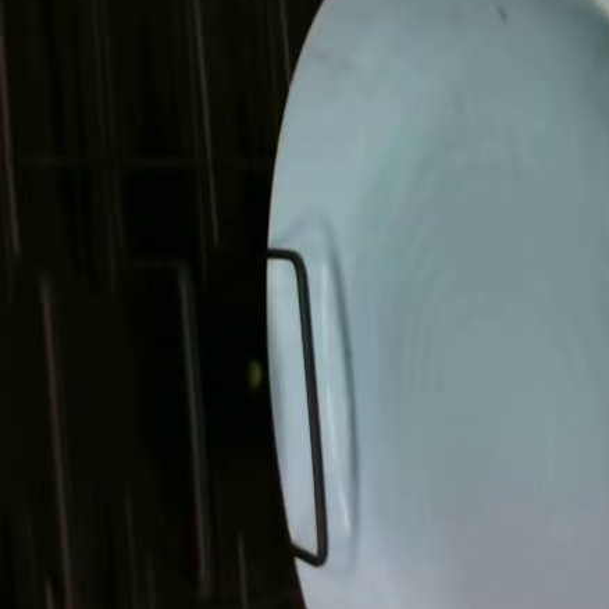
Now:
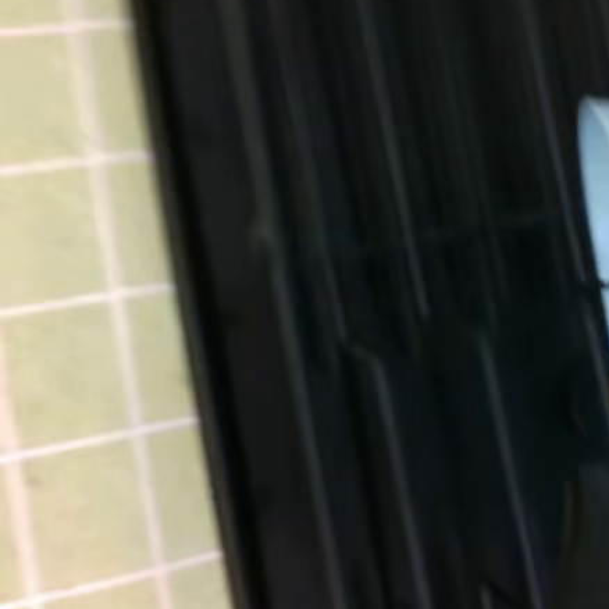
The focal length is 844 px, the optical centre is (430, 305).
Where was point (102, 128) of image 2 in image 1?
out of view
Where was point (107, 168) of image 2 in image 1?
out of view
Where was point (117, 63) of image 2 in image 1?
out of view
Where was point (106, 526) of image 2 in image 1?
out of view
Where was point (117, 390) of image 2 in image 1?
out of view
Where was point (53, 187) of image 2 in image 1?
out of view
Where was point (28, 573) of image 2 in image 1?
out of view
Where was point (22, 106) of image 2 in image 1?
out of view
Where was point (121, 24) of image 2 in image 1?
out of view
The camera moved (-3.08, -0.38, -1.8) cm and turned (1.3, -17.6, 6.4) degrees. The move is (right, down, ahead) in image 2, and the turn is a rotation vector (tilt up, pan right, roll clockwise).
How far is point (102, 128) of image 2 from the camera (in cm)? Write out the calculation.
Same point in image 1: out of view, so can't triangulate
Depth ≈ 29.5 cm
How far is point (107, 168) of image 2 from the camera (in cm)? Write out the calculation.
Same point in image 1: out of view, so can't triangulate
Depth ≈ 29.5 cm
